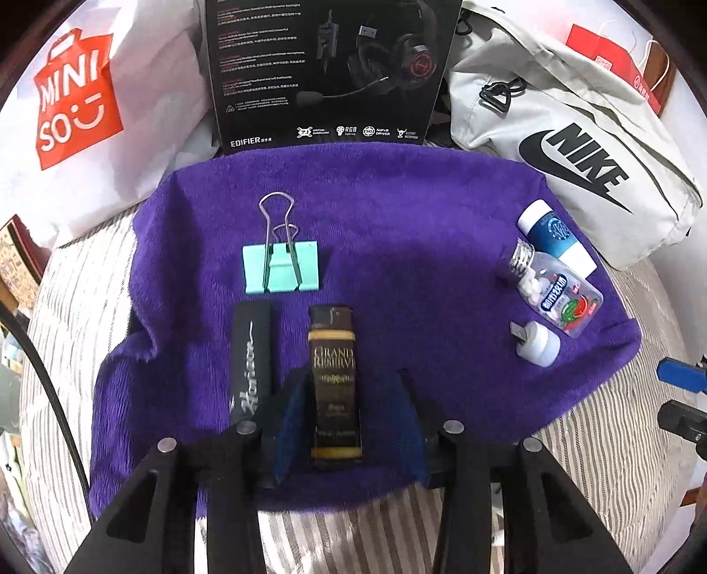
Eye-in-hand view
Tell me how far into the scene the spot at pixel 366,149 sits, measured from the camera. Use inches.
7.0 inches

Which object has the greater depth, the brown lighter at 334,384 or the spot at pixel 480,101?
The spot at pixel 480,101

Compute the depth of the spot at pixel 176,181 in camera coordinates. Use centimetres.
15.1 centimetres

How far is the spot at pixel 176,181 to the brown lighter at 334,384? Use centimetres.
17.4 centimetres

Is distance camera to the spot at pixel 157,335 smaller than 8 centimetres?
No

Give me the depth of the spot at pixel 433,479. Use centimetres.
6.1 centimetres

